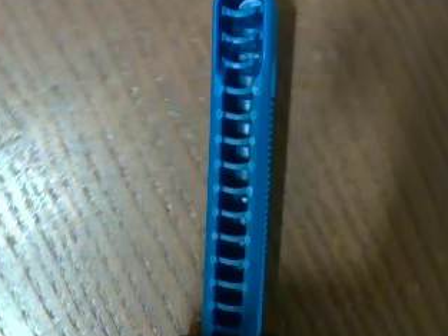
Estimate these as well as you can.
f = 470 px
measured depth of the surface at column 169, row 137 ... 9.4 centimetres
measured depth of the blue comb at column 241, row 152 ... 9.2 centimetres
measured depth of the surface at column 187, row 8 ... 9.3 centimetres
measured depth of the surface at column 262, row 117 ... 9.0 centimetres
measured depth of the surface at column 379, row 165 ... 9.6 centimetres
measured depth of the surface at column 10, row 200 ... 9.4 centimetres
